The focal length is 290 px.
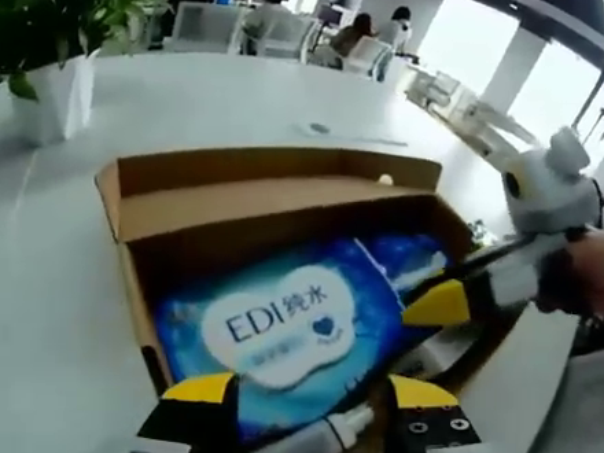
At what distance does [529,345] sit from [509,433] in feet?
0.493

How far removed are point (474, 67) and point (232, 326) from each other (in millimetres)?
5362

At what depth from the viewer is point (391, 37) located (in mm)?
2680

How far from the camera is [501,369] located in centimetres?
24.6

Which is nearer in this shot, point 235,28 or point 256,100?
point 256,100

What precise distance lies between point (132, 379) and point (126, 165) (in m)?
0.199

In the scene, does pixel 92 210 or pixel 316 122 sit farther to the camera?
pixel 316 122

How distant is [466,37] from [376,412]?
5.606 metres

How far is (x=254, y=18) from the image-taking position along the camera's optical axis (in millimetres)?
2152

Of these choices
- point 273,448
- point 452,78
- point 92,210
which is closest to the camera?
point 273,448

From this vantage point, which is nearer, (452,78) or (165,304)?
(165,304)

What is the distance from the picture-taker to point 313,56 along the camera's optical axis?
9.811 feet

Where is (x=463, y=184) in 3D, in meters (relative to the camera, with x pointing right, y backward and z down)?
(0.370, -0.586, -0.100)

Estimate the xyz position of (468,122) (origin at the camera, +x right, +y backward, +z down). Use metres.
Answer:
(2.638, -3.844, -1.690)

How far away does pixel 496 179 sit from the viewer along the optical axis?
0.743 metres

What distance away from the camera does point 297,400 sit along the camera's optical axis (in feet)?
0.503

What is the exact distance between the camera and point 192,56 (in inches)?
29.15

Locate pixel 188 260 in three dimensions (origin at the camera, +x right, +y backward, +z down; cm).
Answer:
(-7.1, -17.0, 2.0)

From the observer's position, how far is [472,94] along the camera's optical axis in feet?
12.199

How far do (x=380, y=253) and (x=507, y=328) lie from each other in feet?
0.443

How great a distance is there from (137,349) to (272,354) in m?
0.105

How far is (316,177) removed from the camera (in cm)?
36.7

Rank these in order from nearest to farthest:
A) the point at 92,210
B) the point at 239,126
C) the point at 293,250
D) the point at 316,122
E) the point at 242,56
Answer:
the point at 293,250, the point at 92,210, the point at 239,126, the point at 316,122, the point at 242,56
